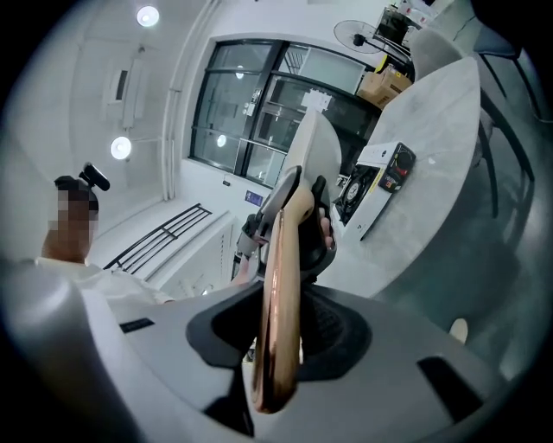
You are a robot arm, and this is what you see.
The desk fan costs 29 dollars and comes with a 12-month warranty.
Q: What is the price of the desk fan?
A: 29 dollars
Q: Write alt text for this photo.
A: A fisheye view from a gripper shows a long copper-brown object up close, with a pale table, a fan and a person in a white room.
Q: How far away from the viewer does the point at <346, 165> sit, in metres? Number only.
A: 2.48
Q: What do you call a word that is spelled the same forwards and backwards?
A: A palindrome
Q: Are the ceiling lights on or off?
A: They are on.
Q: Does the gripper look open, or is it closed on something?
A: It looks closed on the long copper-brown object.
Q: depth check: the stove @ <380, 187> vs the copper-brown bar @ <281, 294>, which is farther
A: stove
